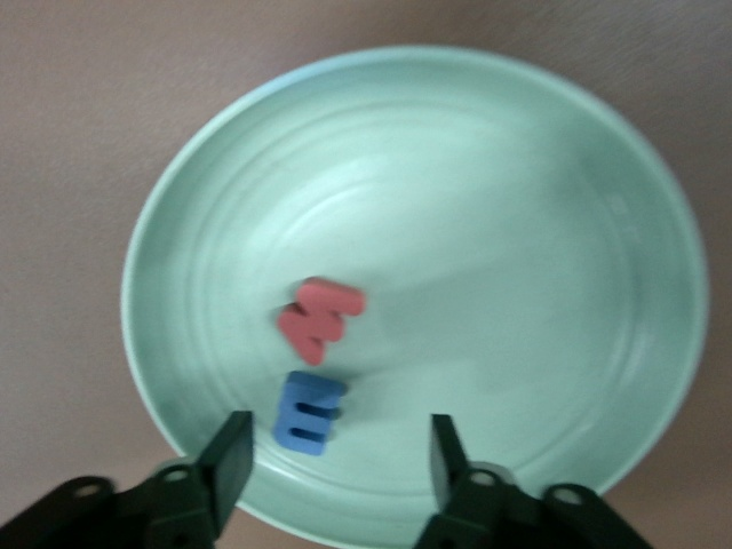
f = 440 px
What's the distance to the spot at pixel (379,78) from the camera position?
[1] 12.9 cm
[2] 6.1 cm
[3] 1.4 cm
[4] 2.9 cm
[1]
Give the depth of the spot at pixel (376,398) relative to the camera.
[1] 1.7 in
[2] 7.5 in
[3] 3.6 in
[2]
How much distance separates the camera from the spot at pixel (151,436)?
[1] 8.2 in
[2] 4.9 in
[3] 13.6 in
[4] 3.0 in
[1]
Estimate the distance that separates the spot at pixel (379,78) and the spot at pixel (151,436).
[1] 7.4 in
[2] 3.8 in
[1]
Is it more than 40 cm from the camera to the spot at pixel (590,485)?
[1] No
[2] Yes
[1]
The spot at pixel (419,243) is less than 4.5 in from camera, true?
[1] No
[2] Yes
[1]
